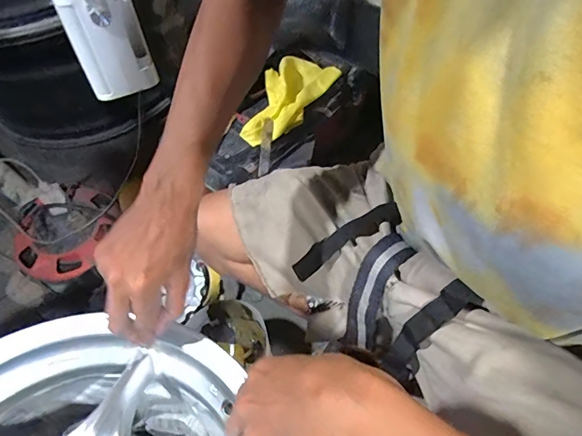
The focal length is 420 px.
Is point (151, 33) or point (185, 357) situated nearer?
point (185, 357)

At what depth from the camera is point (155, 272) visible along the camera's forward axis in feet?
1.21

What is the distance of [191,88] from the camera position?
0.39 metres

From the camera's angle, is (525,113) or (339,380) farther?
(339,380)

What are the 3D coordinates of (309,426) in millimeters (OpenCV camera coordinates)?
(10, 112, 224)

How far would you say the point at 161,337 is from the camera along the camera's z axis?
1.427 feet

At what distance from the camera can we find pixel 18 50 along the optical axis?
0.82m

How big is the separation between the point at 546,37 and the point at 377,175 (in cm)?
36.9

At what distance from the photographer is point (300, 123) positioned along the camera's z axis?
2.506 ft

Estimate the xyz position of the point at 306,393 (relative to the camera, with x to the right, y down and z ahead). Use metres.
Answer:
(0.009, 0.100, 0.236)

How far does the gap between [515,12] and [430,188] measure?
0.369 feet

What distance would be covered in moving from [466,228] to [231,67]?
26.5 cm

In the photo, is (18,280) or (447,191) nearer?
(447,191)

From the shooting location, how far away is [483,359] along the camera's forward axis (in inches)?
13.45

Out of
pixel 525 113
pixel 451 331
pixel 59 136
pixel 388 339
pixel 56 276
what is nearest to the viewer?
pixel 525 113

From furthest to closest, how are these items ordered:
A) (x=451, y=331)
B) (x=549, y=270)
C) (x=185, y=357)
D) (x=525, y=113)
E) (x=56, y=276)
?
(x=56, y=276) → (x=185, y=357) → (x=451, y=331) → (x=549, y=270) → (x=525, y=113)

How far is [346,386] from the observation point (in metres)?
0.23

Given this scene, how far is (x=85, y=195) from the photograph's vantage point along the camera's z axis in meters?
0.84

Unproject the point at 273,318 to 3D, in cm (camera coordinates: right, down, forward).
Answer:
(-3.4, 18.7, 77.4)

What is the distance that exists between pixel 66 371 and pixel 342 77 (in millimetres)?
683

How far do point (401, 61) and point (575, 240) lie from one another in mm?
147

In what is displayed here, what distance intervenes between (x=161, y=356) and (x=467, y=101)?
1.258ft

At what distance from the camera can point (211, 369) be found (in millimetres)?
429
